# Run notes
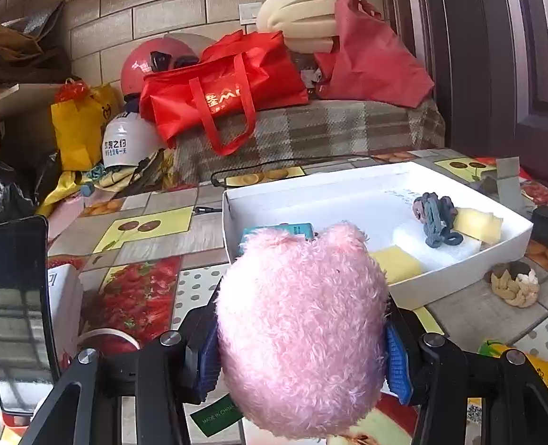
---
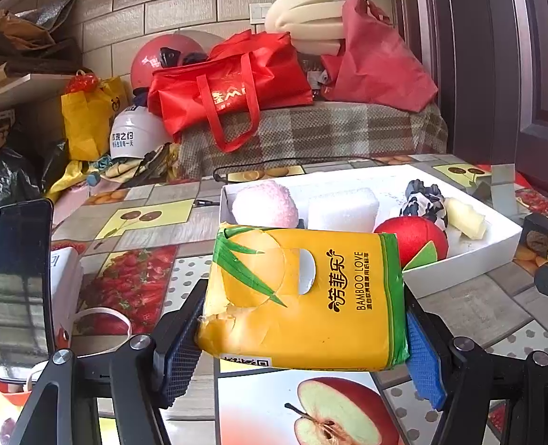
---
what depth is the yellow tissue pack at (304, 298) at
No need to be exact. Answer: 9 cm
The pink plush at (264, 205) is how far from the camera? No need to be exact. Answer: 25 cm
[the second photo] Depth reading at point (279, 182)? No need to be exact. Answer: 40 cm
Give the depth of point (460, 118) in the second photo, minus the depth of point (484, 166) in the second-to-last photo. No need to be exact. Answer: 19 cm
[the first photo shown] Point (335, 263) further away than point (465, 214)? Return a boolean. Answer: False
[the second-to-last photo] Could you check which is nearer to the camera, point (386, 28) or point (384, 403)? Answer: Point (384, 403)
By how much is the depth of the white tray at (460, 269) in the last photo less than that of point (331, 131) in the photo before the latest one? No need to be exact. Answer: 46 cm
